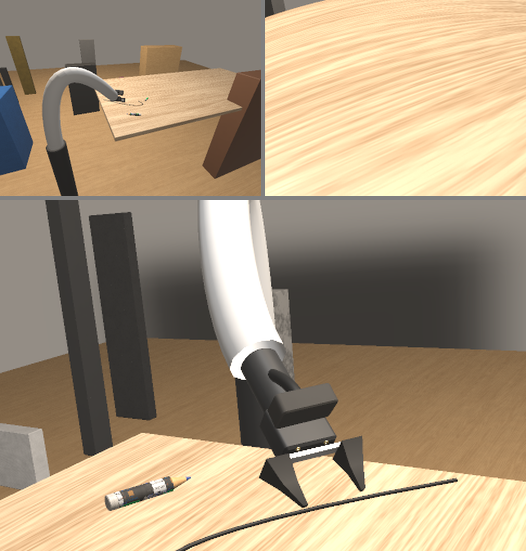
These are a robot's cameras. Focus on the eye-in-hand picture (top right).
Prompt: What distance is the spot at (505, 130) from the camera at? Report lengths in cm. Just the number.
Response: 13.6

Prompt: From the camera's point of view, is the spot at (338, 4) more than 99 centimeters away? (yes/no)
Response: no

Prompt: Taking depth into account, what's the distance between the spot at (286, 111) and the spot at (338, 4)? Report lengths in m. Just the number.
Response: 0.381

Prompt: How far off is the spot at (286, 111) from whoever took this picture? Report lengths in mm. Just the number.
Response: 164

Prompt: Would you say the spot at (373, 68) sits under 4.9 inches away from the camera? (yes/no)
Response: no

